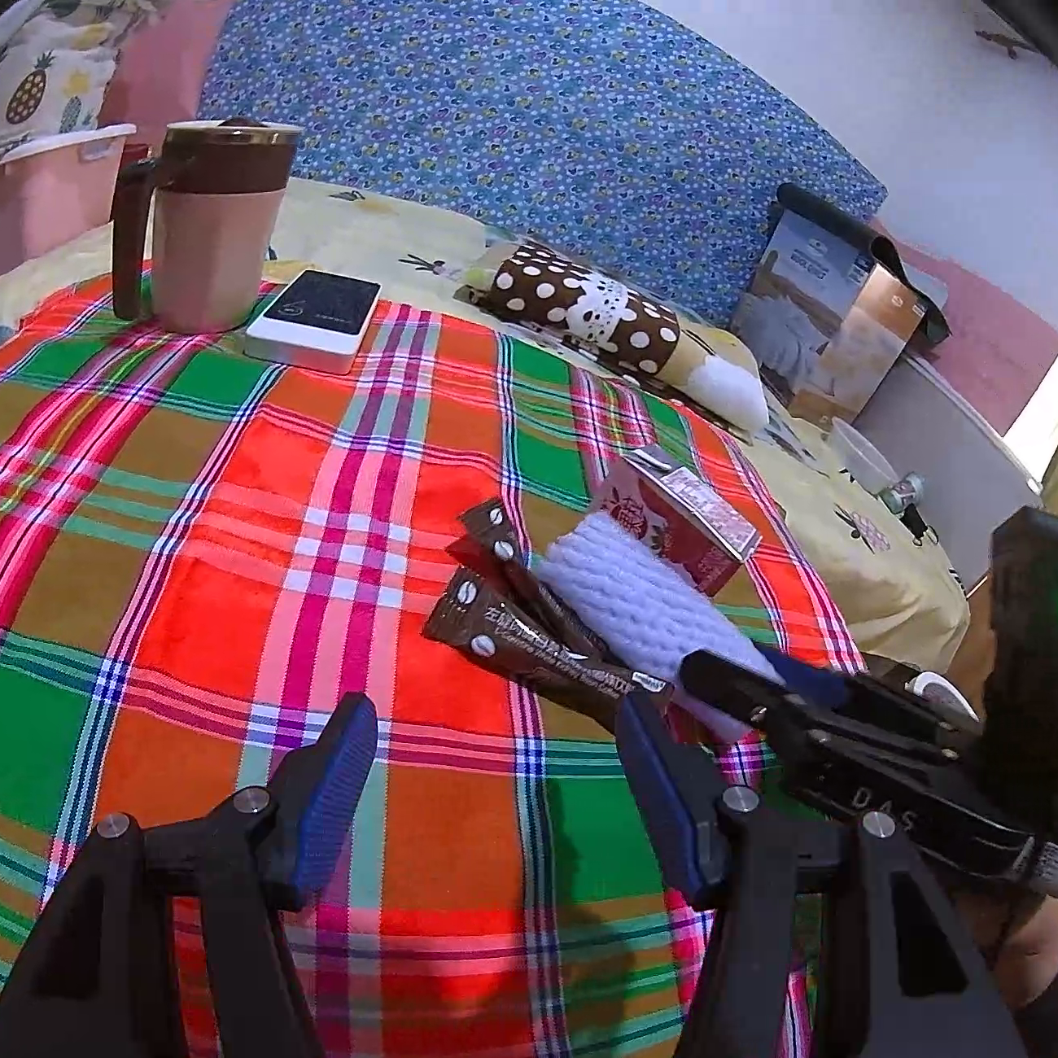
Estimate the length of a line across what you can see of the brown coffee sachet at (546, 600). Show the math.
Actual size ≈ 7.1 cm
Edge pixels: (476, 505), (585, 654)
Apparent size = √((585 − 476)² + (654 − 505)²) = 185 px
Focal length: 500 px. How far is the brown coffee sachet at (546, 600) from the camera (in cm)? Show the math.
Depth = focal length × actual size / apparent size = 500 × 7.1 / 185 = 19.2 cm
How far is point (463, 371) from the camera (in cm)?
29.7
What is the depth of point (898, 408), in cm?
102.1
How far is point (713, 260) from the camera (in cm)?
114.7
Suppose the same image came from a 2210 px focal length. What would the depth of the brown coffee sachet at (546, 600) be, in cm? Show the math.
Depth = focal length × actual size / apparent size = 2210 × 7.1 / 185 = 84.8 cm
